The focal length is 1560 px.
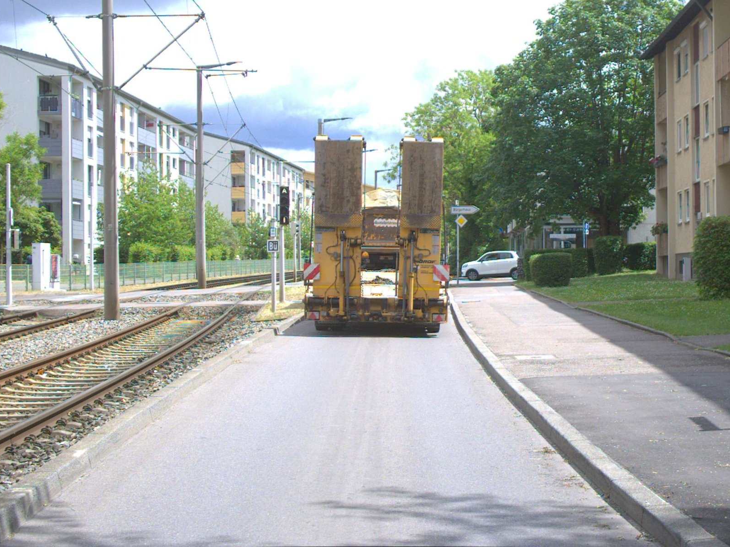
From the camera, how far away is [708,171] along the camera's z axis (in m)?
57.2

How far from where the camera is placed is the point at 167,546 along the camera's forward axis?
7905mm

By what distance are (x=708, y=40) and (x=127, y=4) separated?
90.0 ft

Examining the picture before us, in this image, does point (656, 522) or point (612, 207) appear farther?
point (612, 207)

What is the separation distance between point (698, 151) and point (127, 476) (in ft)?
169

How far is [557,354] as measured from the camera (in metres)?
20.7

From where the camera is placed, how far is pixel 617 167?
234 ft

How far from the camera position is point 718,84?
54.3 metres

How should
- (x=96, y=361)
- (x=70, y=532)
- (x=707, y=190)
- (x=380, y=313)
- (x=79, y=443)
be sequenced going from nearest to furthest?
(x=70, y=532) → (x=79, y=443) → (x=96, y=361) → (x=380, y=313) → (x=707, y=190)

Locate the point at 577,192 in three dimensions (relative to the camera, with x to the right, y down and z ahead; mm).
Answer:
(9302, -3537, 68268)

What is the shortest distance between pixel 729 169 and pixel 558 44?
68.8 ft

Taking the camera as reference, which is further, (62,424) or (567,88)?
(567,88)

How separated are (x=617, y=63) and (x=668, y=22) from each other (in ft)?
10.3

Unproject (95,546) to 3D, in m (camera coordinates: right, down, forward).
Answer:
(-1.33, 1.35, 7.76)

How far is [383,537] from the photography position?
8090mm

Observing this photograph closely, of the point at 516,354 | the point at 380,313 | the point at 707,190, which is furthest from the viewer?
the point at 707,190

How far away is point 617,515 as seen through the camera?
8.90 meters

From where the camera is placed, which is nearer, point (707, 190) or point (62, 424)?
point (62, 424)

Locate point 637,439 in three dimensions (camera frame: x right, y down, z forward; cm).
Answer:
(204, 123, 1170)

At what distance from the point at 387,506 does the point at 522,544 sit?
1.21 m

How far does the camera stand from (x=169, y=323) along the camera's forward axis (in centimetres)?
3491

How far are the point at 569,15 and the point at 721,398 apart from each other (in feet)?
192

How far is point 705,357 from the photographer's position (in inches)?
762
